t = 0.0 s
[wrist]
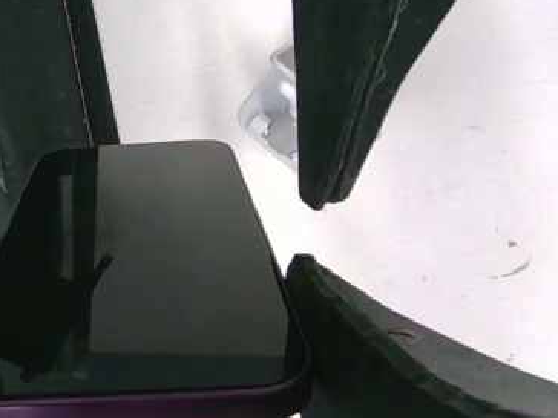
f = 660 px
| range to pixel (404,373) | 90 mm |
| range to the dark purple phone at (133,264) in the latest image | 149 mm |
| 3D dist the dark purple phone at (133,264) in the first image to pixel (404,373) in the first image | 76 mm |
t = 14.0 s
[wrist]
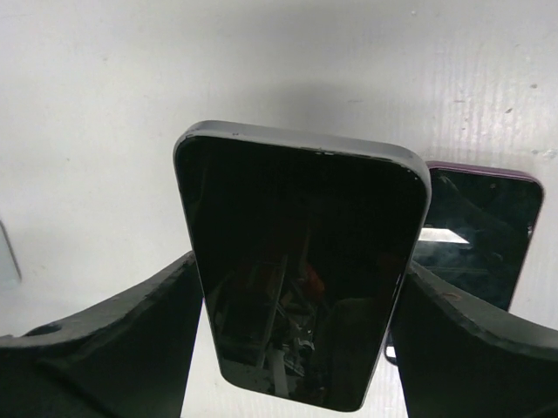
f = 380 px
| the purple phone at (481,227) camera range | 218 mm |
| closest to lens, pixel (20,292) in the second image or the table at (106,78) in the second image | the table at (106,78) in the second image |
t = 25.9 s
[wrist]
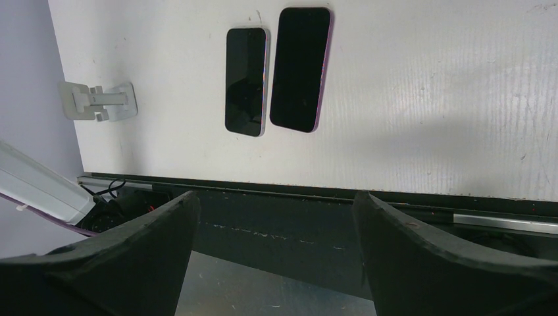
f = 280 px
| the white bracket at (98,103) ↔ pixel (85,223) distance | 220 mm |
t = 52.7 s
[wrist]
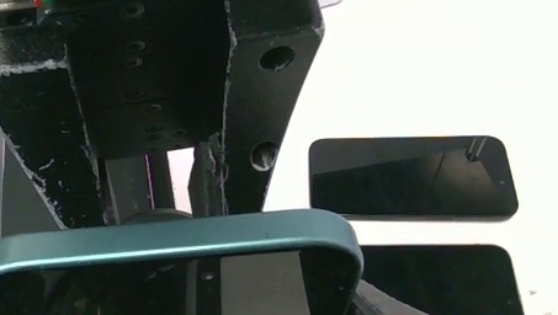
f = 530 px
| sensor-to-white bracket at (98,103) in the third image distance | 509 mm |
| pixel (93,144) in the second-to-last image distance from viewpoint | 697 mm |
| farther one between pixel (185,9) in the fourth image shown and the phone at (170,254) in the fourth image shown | pixel (185,9) in the fourth image shown |
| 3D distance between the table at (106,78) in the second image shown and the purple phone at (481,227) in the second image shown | 265 mm |
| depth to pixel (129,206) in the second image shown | 292 mm |
